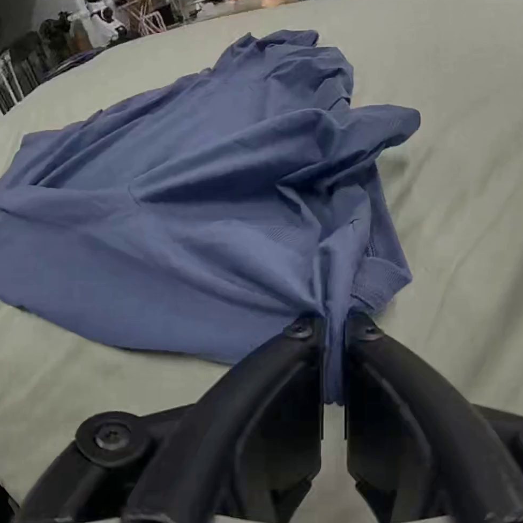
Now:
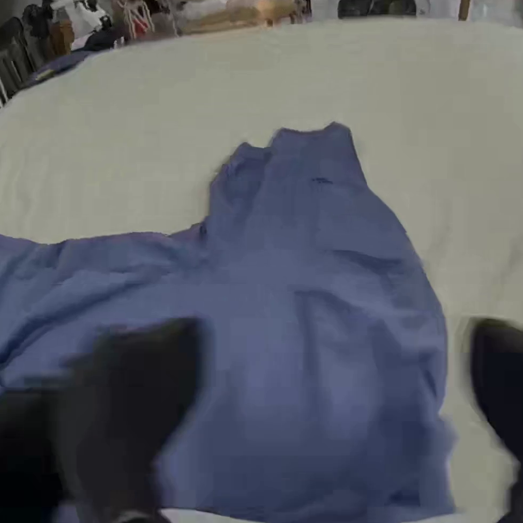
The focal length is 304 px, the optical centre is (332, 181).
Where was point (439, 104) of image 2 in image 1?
[406, 33]
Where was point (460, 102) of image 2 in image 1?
[426, 31]
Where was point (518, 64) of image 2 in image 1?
[493, 10]
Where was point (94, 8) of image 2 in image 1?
[109, 19]
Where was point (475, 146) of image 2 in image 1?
[434, 53]
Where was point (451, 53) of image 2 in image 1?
[428, 6]
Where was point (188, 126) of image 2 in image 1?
[189, 70]
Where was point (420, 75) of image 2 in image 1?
[394, 19]
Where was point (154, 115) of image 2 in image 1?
[161, 69]
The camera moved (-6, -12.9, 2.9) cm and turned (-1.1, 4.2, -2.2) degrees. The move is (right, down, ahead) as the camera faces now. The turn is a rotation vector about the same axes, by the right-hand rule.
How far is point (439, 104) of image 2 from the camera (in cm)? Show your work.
In image 1: (406, 33)
Lens distortion: too large to triangulate
Estimated depth ≈ 41.8 cm
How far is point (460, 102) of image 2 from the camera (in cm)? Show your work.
In image 1: (426, 31)
Lens distortion: too large to triangulate
Estimated depth ≈ 42.1 cm
